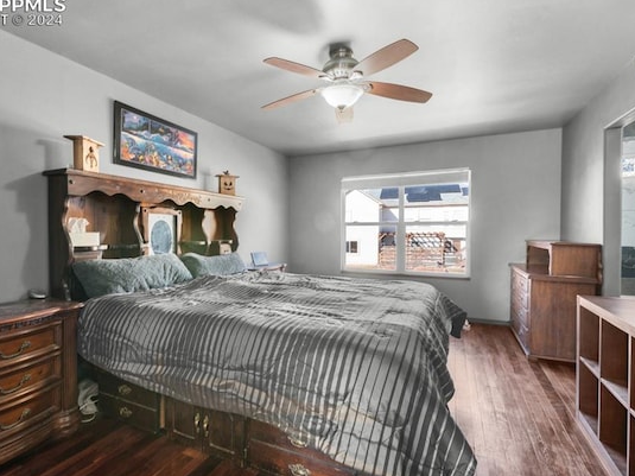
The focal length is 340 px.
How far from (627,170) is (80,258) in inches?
187

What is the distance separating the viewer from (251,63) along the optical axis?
8.74 feet

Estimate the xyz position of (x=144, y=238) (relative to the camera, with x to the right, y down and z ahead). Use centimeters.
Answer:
(-165, 0, 317)

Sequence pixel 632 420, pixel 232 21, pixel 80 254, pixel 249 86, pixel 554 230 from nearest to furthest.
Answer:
pixel 632 420 < pixel 232 21 < pixel 80 254 < pixel 249 86 < pixel 554 230

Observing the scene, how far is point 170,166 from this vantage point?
3529mm

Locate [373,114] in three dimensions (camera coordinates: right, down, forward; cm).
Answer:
(62, -141, 394)

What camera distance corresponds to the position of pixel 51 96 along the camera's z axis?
8.07 feet

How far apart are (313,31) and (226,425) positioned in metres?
2.46

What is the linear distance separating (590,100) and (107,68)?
4.55m

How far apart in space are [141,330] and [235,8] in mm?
2006

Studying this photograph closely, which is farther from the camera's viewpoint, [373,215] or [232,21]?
[373,215]

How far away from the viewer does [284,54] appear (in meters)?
2.53

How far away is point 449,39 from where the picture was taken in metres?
2.41

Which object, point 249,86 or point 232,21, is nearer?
point 232,21

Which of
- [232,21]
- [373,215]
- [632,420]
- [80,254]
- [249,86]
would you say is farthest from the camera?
[373,215]

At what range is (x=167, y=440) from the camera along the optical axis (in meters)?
2.03

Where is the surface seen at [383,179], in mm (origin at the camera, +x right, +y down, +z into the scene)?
(1045, -928, 5534)

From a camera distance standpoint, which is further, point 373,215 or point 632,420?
point 373,215

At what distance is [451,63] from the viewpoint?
2.76m

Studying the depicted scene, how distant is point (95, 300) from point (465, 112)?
3998 mm

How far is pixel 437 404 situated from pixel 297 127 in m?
3.70

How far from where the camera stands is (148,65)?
2.68 meters

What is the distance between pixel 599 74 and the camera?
3022 mm
